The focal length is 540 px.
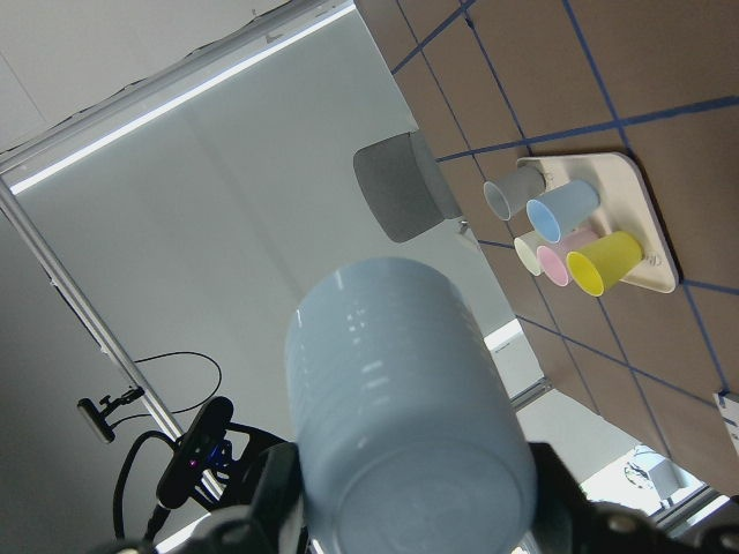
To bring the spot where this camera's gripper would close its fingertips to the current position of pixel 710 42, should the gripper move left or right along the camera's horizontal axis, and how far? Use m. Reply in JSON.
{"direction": "right", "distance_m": 0.307}

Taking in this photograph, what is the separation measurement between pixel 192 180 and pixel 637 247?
2054 millimetres

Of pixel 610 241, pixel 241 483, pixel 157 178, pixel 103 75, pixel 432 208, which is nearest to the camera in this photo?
pixel 241 483

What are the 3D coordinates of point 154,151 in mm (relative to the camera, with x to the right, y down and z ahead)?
(-956, -551, 2358)

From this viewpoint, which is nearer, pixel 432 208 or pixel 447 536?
pixel 447 536

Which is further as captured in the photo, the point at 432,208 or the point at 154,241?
the point at 154,241

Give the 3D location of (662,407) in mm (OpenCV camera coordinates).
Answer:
(540, 244, 997)

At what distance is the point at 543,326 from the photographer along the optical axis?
4.362 feet

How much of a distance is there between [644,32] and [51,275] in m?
1.294

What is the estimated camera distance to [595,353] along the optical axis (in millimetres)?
1138

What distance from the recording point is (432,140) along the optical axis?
1.314 meters

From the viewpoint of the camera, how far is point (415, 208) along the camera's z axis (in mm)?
2212

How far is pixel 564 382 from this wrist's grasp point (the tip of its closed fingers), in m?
1.373

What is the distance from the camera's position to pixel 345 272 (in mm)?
171

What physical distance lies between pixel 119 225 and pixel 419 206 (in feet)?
4.357

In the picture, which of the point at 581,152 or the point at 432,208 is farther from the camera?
the point at 432,208

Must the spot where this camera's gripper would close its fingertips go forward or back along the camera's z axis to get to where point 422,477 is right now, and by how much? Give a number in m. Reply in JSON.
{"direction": "back", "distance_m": 0.042}

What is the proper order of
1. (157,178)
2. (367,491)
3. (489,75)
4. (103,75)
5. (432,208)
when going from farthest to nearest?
(157,178)
(432,208)
(103,75)
(489,75)
(367,491)

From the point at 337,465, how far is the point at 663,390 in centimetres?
100.4

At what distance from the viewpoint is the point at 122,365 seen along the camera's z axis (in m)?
1.355

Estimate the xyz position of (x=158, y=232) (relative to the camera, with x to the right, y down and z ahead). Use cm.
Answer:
(-95.8, -20.0, 241.5)

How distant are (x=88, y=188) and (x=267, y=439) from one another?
7.425 feet

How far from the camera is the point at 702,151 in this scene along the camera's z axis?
1.912 ft

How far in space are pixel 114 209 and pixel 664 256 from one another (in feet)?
7.394

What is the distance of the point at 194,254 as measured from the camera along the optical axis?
2458 millimetres

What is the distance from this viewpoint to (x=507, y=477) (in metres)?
0.120

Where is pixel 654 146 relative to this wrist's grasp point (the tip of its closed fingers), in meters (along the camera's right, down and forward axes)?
(0.328, -0.216, 0.485)
